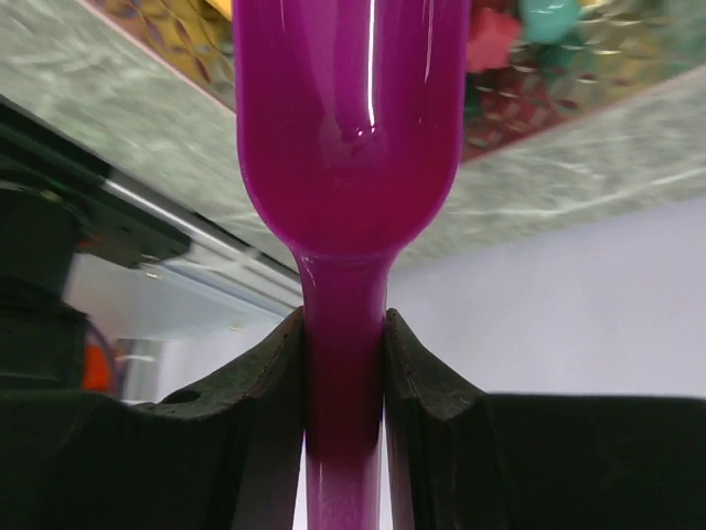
Operator: How far from the camera would you say the purple scoop at column 344, row 133 is? Roughly is fine.
Robot: ~10 cm
Operator: Okay, how far behind pixel column 339, row 387 does pixel column 173, row 82 sit? Roughly is fine.
Robot: ~8 cm
Operator: Which one is deeper in the image, pixel column 507, row 356 or pixel column 110, row 22?
Robot: Pixel column 507, row 356
